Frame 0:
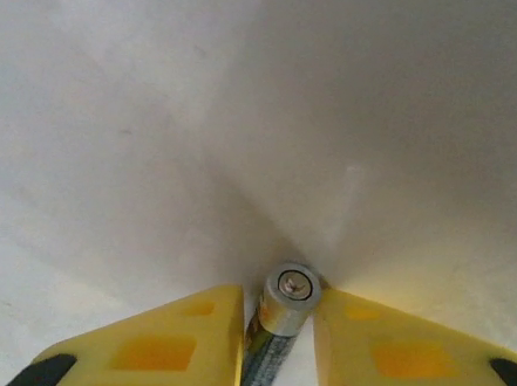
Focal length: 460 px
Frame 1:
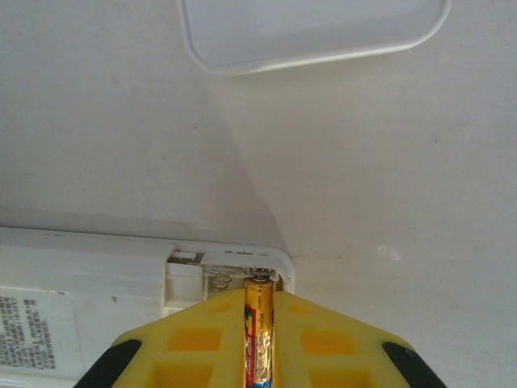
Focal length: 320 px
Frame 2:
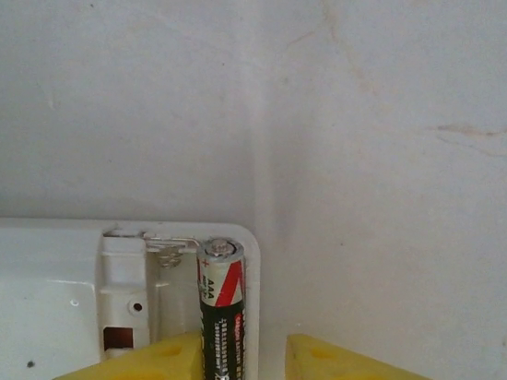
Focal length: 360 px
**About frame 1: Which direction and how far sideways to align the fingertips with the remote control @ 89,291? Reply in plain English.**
Probably 4.8 cm to the left.

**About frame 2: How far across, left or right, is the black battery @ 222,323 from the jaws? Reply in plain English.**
My estimate is 0.6 cm to the left.

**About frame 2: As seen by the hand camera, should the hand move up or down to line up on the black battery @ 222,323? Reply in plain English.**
Up, in its own frame.

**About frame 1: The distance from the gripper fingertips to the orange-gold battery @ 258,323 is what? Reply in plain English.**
Around 0.6 cm, I'd say.

